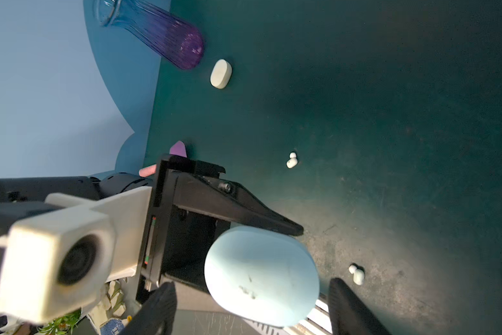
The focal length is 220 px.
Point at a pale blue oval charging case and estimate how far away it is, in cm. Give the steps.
Location: (262, 277)
Opposite edges: (205, 258), (319, 292)
Size in pixels = √((319 − 205)² + (292 − 258)²) = 119 px
Actual size ≈ 6.0 cm
Distance from the camera = focal length × actual size / size in pixels = 220 × 6.0 / 119 = 11.1 cm
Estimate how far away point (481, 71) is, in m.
0.28
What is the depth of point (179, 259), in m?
0.15
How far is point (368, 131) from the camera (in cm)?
35.5
